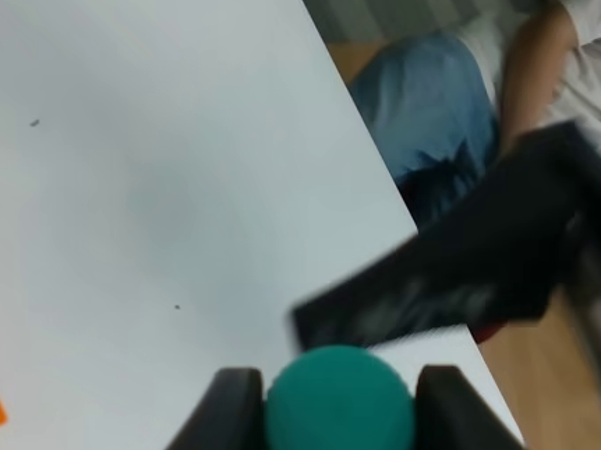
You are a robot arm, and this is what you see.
1. Estimate the real-world distance between the spot at pixel column 336, row 421 and the spot at pixel column 59, row 351. Use millimetres. Digits only.
292
2. How far back from the lens is the spot at pixel column 336, row 421? Use millimetres. Digits only.
110
3. Find the distance between the spot at pixel column 477, row 98 and the camera. Use millimetres. Digits only.
1131
4. Distance of the spot at pixel column 70, row 103 from the lens? Use millimetres. Digits only.
444
5. Compute the depth of the spot at pixel column 382, row 135 in camera coordinates. Use millimetres. Digits only.
1075
6. From where this photo was taken, how far away is the spot at pixel column 78, row 411? Use millimetres. Digits only.
373
